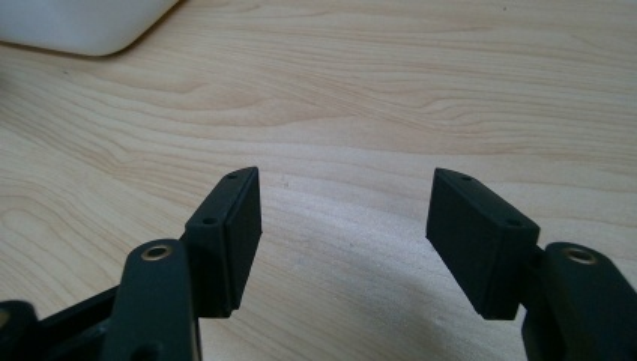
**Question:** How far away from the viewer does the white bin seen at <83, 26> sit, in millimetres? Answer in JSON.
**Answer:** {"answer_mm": 236}

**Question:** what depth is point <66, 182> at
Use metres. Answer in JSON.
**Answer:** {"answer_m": 0.192}

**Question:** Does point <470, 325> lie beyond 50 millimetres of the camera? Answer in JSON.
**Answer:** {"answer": true}

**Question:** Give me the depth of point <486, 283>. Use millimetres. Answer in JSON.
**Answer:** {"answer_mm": 75}

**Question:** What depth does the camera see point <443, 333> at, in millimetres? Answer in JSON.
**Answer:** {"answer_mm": 115}

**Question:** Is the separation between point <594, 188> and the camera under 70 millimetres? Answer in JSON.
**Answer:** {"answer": false}

